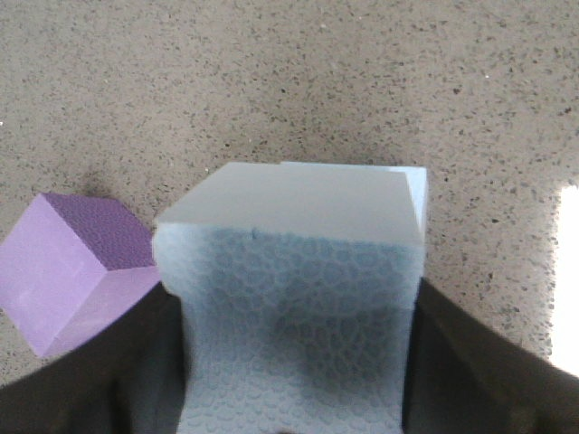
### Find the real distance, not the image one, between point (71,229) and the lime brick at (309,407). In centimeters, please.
The camera can't see the lime brick from here.

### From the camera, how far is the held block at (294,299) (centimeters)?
9.3 cm

